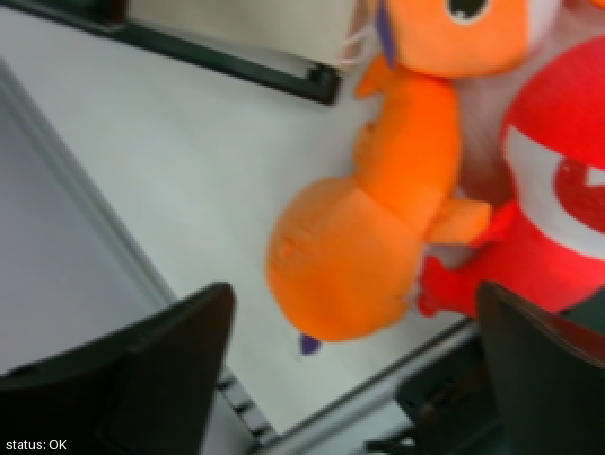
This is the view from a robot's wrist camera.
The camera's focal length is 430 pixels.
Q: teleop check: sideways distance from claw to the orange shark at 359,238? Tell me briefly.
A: Roughly 0.4 cm right for the orange shark at 359,238.
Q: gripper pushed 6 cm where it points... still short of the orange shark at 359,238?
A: yes
